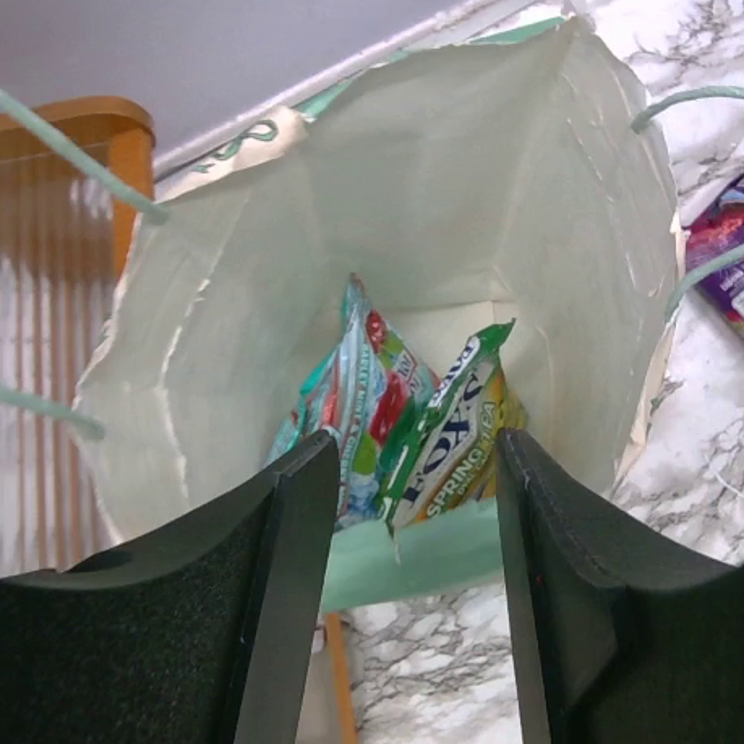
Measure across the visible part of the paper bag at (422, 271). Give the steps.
Actual span: about 17.9 cm
Edge pixels: (115, 301), (675, 248)
Span in the image = sqrt((675 - 115)^2 + (301 - 248)^2) = 563 px
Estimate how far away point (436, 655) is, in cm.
40.3
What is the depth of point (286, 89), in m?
0.519
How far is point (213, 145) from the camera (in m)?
0.510
